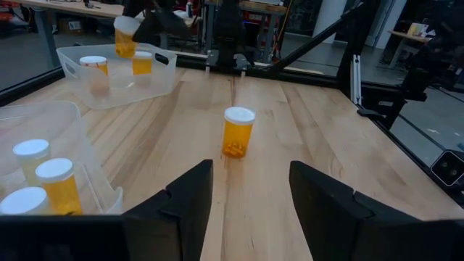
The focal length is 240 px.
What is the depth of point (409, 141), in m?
2.246
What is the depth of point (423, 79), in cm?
70.0
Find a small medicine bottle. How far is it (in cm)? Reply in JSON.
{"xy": [31, 151], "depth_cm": 21.5}
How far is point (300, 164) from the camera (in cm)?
9.9
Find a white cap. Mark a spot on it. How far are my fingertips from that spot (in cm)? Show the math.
Where the fingertips would meet: pixel (255, 174), depth ≈ 11.0 cm
White cap: pixel (239, 115), depth ≈ 33.3 cm
Forward = object depth − fingertip depth = 33.3 − 11.0 = 22.3 cm
Right of the fingertips ≈ -0.2 cm
Down from the fingertips ≈ -4.4 cm
Distance = √(forward² + right² + down²) = √(22.3² + (-0.2)² + (-4.4)²) = 22.7 cm
